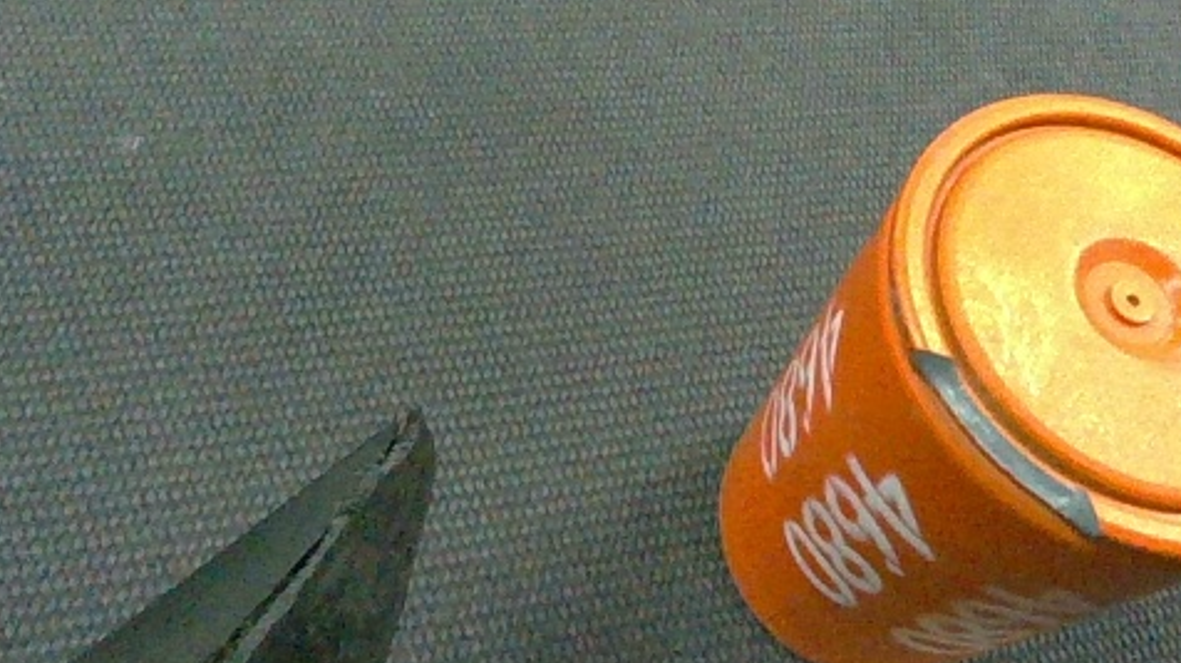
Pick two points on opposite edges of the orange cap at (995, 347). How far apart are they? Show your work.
Actual size ~ 4.5 cm
Edge pixels: (927, 150), (1087, 615)
Size in pixels = sqrt((1087 - 927)**2 + (615 - 150)**2) = 492 px
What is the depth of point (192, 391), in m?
0.152
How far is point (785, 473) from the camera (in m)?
0.119
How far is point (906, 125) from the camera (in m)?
0.209
